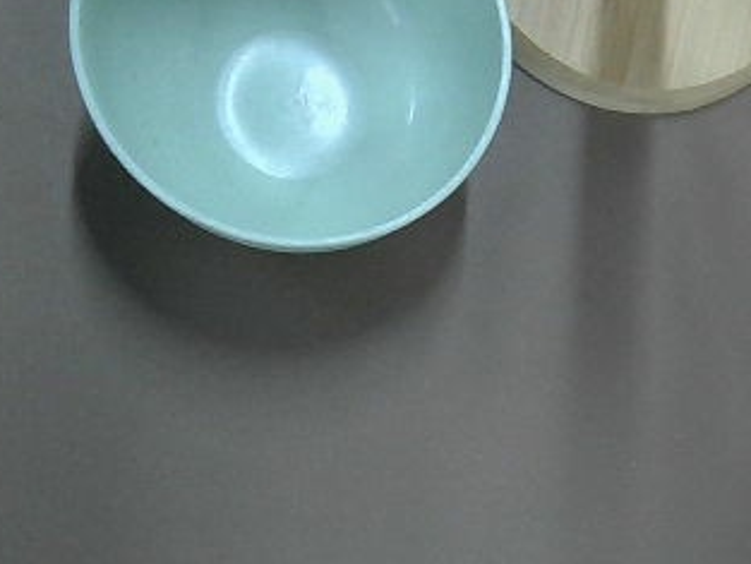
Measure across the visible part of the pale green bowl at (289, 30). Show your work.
Real span ≈ 13.3 cm
Opposite edges: (73, 54), (509, 54)
Span in the image = 509 - 73 = 436 px
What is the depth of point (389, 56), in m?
0.386
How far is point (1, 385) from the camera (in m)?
0.369
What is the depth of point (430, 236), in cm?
40.0
